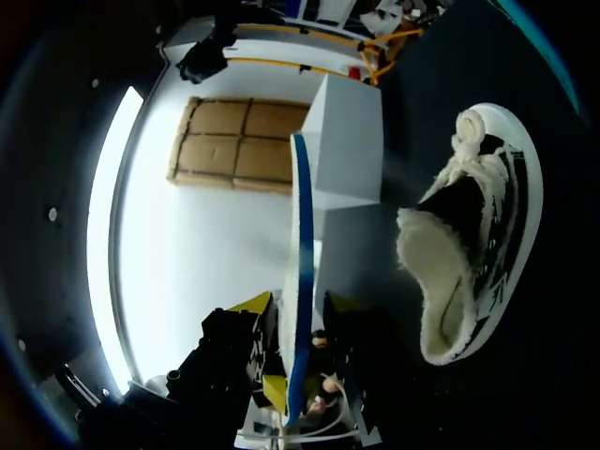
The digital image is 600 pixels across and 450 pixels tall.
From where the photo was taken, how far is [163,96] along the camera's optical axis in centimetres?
143.0

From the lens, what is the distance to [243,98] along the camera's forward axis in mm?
1440

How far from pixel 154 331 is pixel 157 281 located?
1.914ft

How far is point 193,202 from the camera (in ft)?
4.852

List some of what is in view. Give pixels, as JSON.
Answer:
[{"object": "insole", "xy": [300, 263]}]

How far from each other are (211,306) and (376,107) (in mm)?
1744

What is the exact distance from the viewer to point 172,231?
1.446 metres

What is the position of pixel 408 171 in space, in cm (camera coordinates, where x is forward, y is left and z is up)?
(29.4, -18.3, 8.7)

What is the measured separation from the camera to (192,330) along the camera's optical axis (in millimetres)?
1443

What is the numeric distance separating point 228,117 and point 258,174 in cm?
59.4

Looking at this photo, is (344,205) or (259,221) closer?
(344,205)

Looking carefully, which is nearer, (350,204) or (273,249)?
(350,204)

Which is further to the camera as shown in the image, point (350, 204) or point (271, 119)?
point (271, 119)

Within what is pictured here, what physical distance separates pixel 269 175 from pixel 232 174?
0.283 metres

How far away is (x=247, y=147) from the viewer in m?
1.432

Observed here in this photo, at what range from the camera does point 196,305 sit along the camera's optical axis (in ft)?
4.775

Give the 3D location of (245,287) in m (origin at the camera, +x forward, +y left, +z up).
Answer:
(1.523, 0.450, -0.530)

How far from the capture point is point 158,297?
4.589ft
